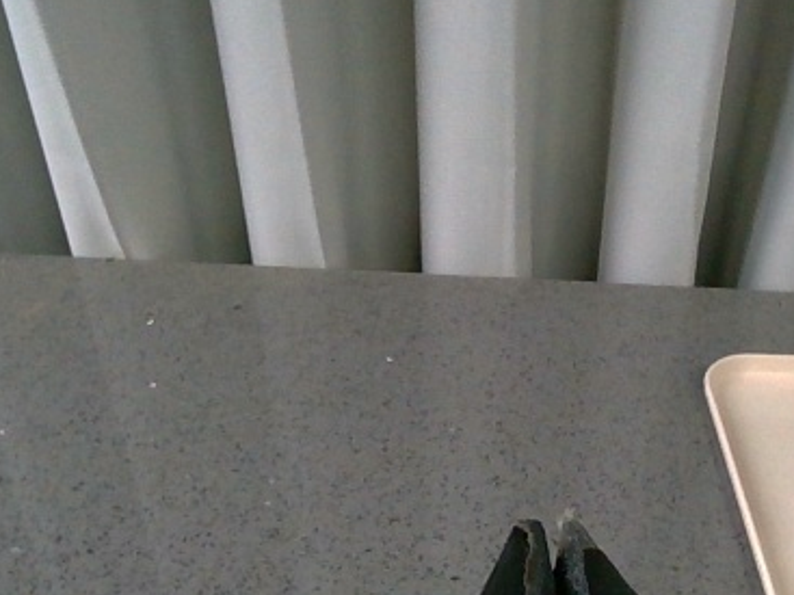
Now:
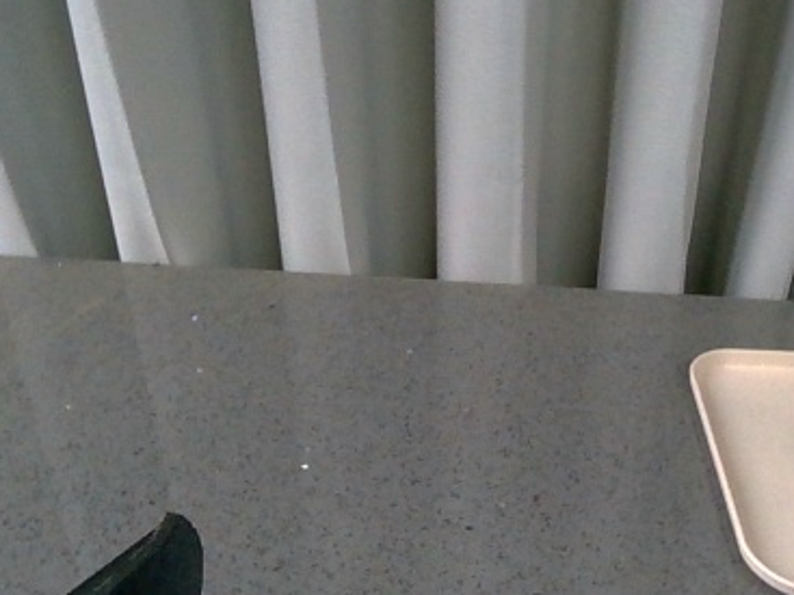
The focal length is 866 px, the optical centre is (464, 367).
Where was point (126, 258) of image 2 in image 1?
[76, 251]
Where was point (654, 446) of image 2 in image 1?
[666, 472]
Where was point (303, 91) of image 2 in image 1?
[266, 66]
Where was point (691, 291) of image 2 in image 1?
[702, 282]
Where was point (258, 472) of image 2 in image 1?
[213, 511]
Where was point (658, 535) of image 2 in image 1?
[674, 585]
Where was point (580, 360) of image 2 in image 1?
[581, 367]
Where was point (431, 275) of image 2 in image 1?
[414, 266]
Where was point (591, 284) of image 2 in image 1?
[592, 276]
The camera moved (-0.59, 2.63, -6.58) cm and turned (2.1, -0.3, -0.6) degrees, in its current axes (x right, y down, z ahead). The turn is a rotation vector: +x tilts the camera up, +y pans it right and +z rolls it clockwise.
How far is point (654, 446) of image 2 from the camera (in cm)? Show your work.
Same point in image 1: (666, 472)
Lens distortion: small
Corrected for the turn = (666, 472) rotated by (-2.1, 0.3, 0.6) degrees = (671, 507)
Parallax in y = 507 - 446 = 61 px
Pixels from centre = 507 - 367 = 140 px
Depth = (focal length * move down - pixels from centre * move ahead) / parallax = (866 * 2.63 - 140 * (-6.58)) / 61 = (2277.58 - (-921.2)) / 61 = 3198.78 / 61 = 52.4 cm
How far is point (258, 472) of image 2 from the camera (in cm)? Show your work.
Same point in image 1: (213, 511)
Lens distortion: small
Corrected for the turn = (213, 511) rotated by (-2.1, 0.3, 0.6) degrees = (215, 541)
Parallax in y = 541 - 472 = 69 px
Pixels from centre = 541 - 367 = 174 px
Depth = (focal length * move down - pixels from centre * move ahead) / parallax = (866 * 2.63 - 174 * (-6.58)) / 69 = (2277.58 - (-1144.92)) / 69 = 3422.5 / 69 = 49.6 cm
